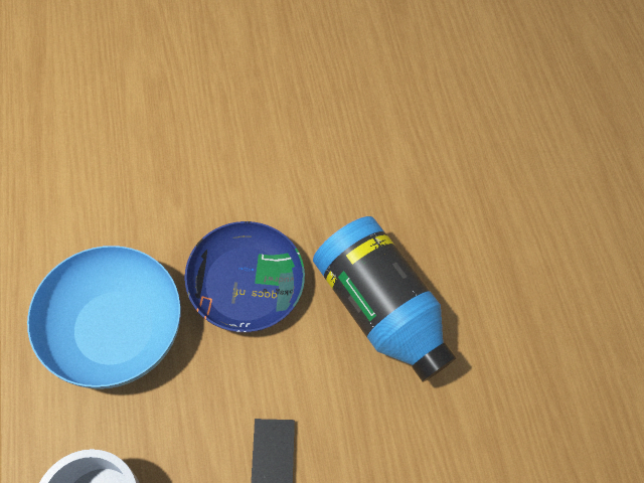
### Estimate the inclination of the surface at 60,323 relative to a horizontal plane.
36 degrees

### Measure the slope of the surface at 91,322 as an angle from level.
0 degrees

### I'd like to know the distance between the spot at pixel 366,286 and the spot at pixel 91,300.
0.207m

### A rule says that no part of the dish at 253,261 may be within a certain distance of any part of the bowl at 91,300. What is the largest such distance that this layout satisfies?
0.009m

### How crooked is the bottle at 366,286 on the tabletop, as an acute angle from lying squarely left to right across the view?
56 degrees

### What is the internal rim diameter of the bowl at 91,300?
0.101m

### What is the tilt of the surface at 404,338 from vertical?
42 degrees

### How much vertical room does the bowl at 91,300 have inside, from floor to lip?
0.032m

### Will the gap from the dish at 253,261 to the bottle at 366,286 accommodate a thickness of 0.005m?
Yes

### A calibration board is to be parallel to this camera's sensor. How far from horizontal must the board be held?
26 degrees

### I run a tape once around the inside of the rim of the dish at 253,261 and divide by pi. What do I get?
0.087m

